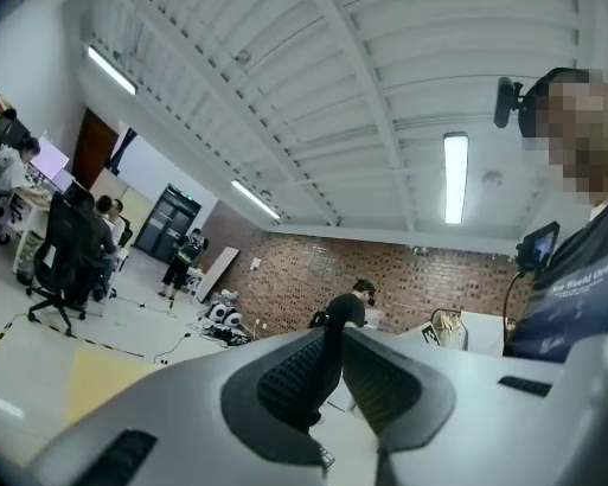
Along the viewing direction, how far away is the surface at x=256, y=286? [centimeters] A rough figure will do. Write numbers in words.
four hundred twenty-two centimetres
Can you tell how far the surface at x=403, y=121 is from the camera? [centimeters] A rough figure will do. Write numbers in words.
one hundred thirty-eight centimetres
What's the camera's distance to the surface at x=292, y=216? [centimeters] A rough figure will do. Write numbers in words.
four hundred fifty-eight centimetres
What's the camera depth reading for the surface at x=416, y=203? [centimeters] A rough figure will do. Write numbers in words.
two hundred thirty-one centimetres
